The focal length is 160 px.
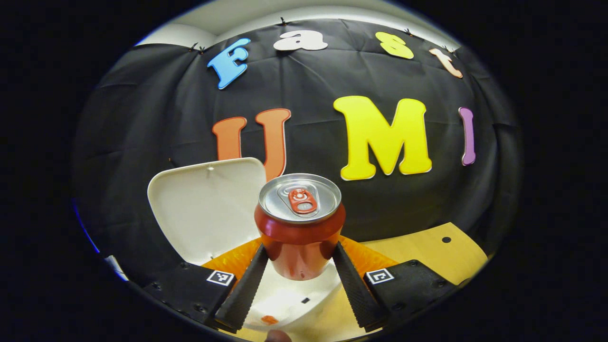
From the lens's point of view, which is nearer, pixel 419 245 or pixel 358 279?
pixel 358 279

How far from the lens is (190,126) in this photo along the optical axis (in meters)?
0.49

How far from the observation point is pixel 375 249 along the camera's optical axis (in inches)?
19.43

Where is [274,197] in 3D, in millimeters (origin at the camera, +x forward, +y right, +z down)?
(98, -19, 16)

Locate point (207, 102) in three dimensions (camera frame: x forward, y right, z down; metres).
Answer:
(0.495, -0.416, -0.366)

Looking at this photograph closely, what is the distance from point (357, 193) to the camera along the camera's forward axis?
0.47 m

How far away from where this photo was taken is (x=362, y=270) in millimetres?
79

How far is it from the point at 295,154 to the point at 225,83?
48.5 cm

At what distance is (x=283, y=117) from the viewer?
459 mm

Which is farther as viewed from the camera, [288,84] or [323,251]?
[288,84]

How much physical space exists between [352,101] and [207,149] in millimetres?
568

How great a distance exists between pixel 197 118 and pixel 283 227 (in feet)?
2.23

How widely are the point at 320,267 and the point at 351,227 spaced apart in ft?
1.43

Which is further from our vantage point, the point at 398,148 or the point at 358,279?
the point at 398,148

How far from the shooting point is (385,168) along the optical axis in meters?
0.44

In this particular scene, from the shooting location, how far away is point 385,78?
0.38m

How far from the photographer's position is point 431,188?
0.42m

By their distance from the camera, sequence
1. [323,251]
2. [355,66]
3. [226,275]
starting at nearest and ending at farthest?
[226,275] < [323,251] < [355,66]

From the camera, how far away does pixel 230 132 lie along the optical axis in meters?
0.50

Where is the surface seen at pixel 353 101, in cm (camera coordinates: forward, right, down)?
(41.1, 16.1, -26.8)

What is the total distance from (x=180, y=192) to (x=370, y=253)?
22.5 centimetres

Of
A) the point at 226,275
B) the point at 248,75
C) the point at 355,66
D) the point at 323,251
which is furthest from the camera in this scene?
the point at 248,75

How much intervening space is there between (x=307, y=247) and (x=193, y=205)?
17.4 cm
